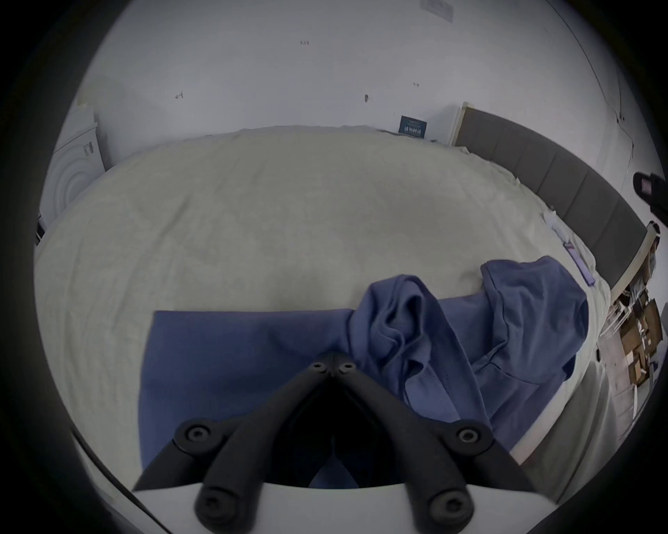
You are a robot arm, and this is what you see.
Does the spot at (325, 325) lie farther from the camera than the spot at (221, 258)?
no
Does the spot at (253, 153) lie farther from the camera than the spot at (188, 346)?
yes
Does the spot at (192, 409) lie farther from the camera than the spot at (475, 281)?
no
